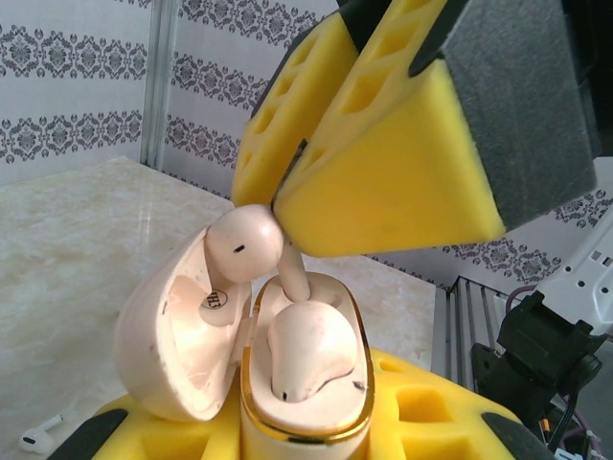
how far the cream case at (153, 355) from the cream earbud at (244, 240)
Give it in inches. 1.1
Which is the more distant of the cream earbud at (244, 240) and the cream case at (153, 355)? cream earbud
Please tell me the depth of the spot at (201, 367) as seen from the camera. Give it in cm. 6.1
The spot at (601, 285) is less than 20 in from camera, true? yes
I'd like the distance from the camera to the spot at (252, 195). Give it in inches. 3.8
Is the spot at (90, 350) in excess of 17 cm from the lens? yes
